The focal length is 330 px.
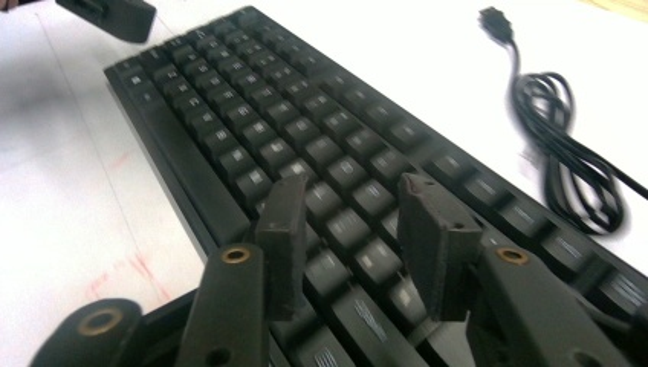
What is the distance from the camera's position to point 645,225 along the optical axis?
155mm

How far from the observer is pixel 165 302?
0.482 ft

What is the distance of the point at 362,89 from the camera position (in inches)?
7.64

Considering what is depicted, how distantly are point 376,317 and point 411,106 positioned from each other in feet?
0.469

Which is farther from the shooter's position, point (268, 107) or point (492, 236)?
point (268, 107)

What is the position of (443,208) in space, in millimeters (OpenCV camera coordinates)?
(29, 6, 79)

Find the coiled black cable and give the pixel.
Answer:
(566,144)

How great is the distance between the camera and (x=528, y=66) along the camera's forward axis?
0.771ft

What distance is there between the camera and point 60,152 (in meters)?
0.210

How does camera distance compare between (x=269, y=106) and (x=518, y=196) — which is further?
(x=269, y=106)

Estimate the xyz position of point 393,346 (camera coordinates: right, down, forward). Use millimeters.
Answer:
(24, 56, 113)

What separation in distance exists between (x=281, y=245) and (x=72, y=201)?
17.4 cm

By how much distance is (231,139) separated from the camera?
17.9 cm

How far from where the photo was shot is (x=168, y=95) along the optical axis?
0.686 ft

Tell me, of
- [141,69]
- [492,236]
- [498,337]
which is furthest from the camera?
[141,69]

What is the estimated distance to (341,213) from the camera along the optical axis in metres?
0.146

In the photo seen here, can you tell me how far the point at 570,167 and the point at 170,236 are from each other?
0.671 feet

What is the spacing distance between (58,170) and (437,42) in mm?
277
